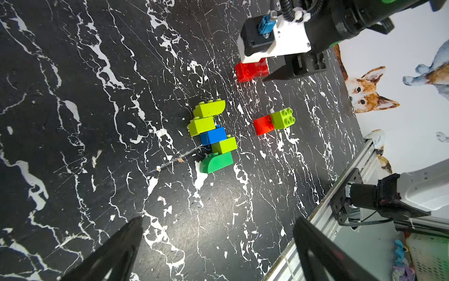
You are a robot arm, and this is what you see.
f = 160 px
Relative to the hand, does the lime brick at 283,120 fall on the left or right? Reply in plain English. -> Relative to my fingers, the lime brick at 283,120 is on my right.
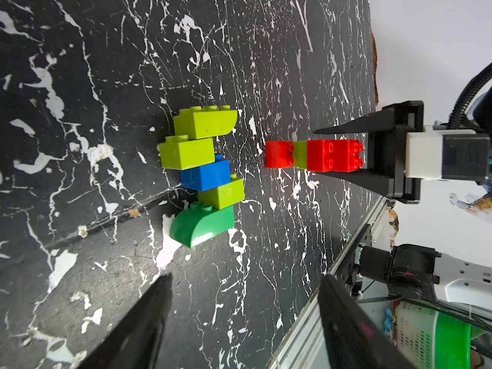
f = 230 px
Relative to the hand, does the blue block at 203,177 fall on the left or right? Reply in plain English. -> Relative to my fingers, the blue block at 203,177 is on my left.
